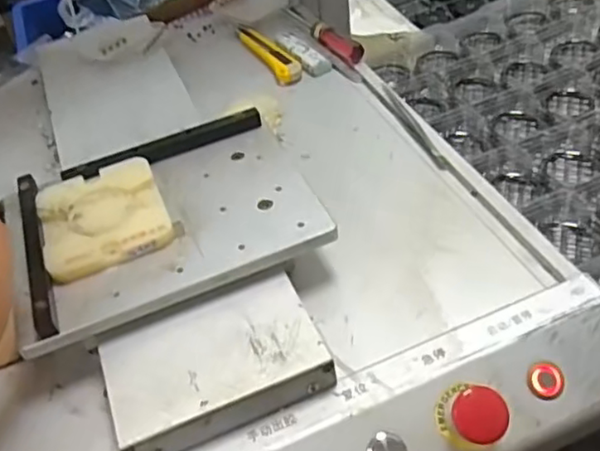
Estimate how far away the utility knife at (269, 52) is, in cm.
63.2
